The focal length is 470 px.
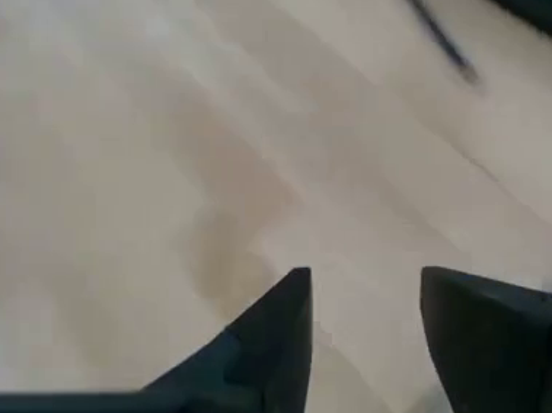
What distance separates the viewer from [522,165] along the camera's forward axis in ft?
0.89

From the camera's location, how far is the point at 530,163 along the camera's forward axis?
0.884 feet

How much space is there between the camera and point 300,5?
372 mm

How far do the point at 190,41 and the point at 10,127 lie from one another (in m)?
0.18

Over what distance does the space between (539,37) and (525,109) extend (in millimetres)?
54

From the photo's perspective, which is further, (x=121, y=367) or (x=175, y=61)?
(x=175, y=61)

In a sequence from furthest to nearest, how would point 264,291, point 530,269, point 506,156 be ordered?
point 264,291
point 506,156
point 530,269

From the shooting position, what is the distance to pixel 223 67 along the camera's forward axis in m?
0.38

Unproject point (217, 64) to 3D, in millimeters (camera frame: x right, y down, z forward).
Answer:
(-45, -113, 384)

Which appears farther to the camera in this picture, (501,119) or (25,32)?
(25,32)

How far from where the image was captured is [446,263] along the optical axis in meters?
0.27

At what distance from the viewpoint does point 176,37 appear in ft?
1.35

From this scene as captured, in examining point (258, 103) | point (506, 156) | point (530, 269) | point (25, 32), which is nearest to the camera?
point (530, 269)

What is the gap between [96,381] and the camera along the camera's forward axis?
33.3 centimetres

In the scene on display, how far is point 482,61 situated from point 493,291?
26.4 cm

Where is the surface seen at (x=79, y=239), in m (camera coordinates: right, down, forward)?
(-0.148, 0.025, 0.379)

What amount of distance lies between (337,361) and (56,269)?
0.23 meters

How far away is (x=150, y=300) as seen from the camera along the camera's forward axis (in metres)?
0.34

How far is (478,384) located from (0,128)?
480 millimetres

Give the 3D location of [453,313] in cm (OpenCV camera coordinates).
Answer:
(3.5, 2.1, 8.9)

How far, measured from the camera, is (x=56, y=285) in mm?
372

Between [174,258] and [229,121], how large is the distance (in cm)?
10.8
